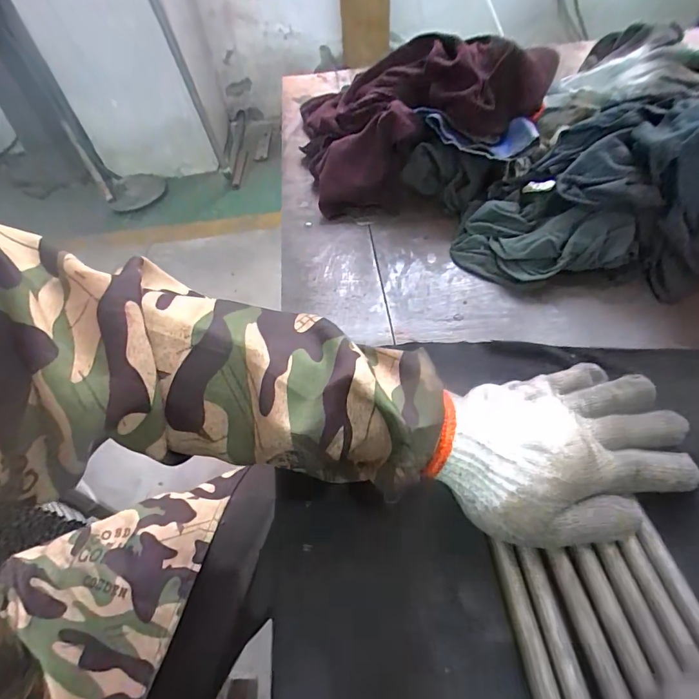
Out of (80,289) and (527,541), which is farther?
(527,541)

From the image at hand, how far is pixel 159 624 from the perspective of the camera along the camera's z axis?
12.92 inches

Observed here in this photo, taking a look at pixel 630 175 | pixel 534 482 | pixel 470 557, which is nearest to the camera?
pixel 534 482

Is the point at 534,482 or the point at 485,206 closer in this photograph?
the point at 534,482

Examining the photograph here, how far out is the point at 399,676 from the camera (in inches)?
9.04

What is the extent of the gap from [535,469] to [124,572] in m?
0.35

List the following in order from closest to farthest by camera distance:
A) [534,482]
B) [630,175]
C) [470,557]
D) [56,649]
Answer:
[534,482]
[470,557]
[56,649]
[630,175]

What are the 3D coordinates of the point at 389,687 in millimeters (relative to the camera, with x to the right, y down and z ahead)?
(22, 188, 226)

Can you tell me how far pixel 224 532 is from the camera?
14.59 inches

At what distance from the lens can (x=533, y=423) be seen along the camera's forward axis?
0.26 metres

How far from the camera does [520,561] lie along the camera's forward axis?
0.25 metres

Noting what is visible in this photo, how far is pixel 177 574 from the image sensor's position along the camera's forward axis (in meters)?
0.35

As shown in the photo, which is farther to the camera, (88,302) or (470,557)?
(470,557)

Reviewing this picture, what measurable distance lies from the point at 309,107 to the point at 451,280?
405 millimetres

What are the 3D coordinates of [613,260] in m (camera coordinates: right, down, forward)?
(0.257, -0.086, 0.396)

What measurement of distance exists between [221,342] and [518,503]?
0.19 m

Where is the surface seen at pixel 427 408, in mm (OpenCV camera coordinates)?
(42, 32, 218)

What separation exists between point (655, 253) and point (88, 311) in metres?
0.47

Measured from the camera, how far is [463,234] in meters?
0.45

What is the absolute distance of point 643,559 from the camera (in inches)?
9.58

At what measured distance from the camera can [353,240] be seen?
0.47 metres

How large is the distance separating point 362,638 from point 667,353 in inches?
13.01

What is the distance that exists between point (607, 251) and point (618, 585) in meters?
0.29
